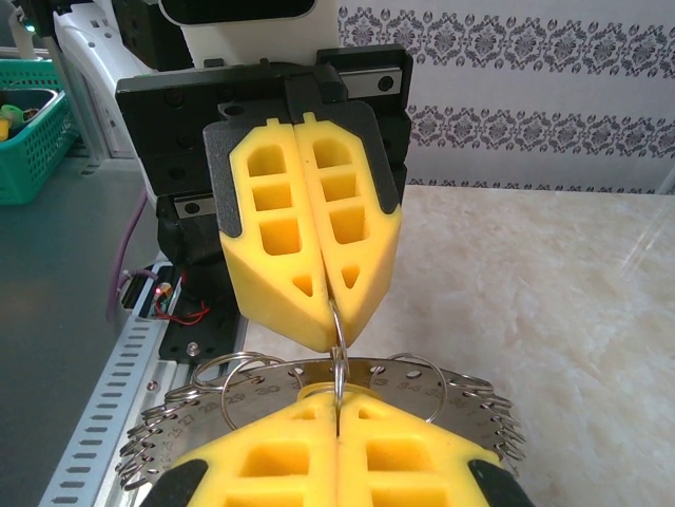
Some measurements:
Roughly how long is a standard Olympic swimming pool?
An Olympic swimming pool is 50 metres long.
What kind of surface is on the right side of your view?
It is a pale, cream-coloured surface with a marble-like pattern.
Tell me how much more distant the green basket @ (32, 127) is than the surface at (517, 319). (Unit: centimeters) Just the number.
7.3
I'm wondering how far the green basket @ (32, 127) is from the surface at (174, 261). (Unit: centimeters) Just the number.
34.4
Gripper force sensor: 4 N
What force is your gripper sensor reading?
The gripper force sensor reads 4 N.
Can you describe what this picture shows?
A robot arm's gripper with molded, hollowed fingers faces a second, similar gripper at the bottom of the view, with metal rings and a ring sizer-like metal disc between them.
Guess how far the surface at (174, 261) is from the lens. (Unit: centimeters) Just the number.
39.3
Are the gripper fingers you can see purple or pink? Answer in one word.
Yellow.
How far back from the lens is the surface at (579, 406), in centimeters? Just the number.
39.5
